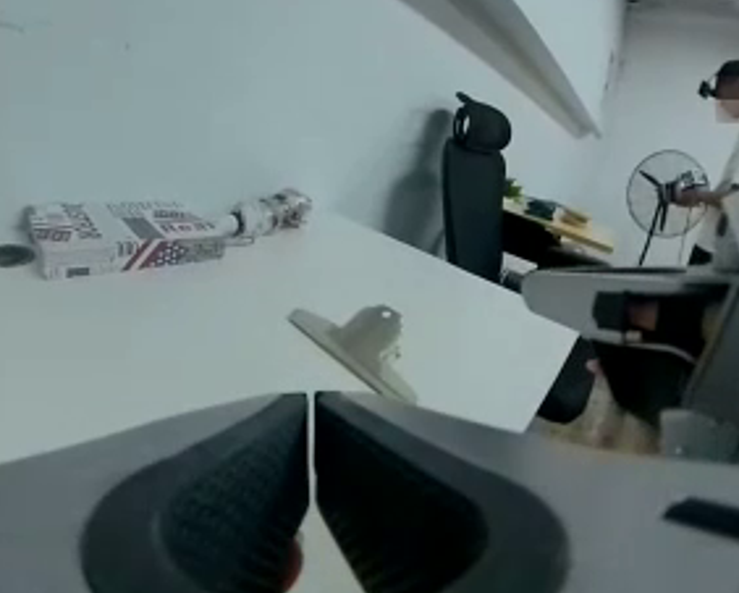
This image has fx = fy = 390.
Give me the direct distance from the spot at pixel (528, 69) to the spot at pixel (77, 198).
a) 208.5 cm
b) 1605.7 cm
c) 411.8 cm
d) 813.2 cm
a) 208.5 cm
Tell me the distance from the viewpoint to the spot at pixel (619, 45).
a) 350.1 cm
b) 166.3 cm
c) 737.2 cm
a) 350.1 cm
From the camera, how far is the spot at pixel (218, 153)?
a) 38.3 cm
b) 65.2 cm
b) 65.2 cm
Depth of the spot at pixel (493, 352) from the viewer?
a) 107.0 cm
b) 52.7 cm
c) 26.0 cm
b) 52.7 cm
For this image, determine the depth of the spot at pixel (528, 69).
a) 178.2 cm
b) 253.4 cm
a) 178.2 cm
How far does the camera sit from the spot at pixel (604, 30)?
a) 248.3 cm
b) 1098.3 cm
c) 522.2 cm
a) 248.3 cm
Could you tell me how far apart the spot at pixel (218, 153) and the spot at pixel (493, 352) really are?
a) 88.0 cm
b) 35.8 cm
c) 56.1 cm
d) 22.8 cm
c) 56.1 cm
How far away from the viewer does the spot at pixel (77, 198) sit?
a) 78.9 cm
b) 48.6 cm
b) 48.6 cm
